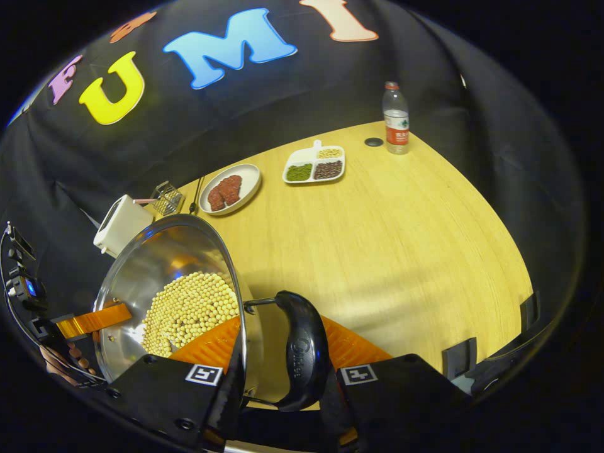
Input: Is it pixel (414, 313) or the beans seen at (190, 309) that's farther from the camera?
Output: Looks like pixel (414, 313).
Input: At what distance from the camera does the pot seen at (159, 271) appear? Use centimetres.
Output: 21.5 centimetres or so.
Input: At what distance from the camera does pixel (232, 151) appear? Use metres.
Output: Somewhere near 0.660 metres.
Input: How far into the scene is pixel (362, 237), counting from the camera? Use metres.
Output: I'd say 0.355 metres.
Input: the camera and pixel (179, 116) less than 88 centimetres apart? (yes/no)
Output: Yes.
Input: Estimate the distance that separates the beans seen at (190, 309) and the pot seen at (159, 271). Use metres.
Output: It comes to 0.084 metres.
